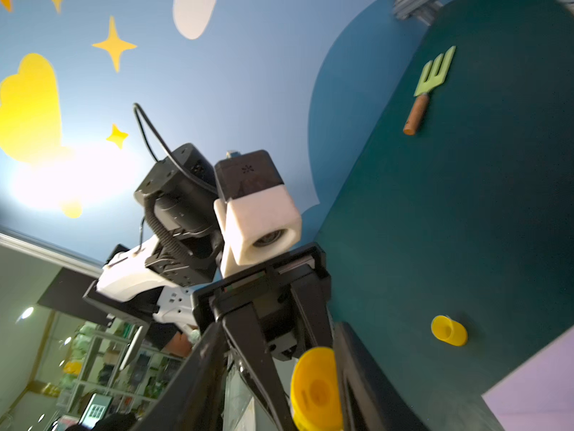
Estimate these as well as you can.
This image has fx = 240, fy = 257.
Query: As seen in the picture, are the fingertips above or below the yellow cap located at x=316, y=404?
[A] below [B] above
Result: [B] above
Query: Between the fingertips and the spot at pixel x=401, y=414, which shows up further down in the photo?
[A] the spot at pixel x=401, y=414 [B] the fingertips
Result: [A] the spot at pixel x=401, y=414
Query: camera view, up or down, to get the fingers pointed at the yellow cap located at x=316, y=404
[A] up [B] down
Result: [B] down
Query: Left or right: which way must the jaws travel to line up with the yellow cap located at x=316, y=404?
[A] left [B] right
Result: [B] right
